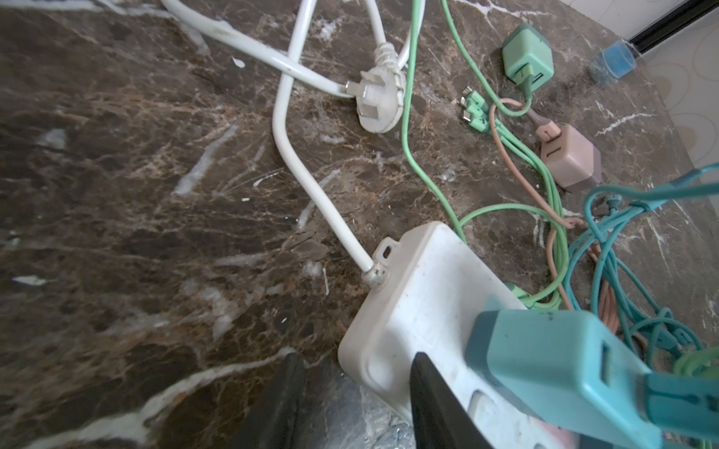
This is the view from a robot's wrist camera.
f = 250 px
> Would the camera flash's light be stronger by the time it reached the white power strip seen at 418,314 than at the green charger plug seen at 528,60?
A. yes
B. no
A. yes
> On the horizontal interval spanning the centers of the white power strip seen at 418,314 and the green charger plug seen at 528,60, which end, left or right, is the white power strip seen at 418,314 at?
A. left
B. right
A. left
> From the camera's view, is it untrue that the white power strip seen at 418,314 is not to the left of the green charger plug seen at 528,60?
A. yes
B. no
A. yes
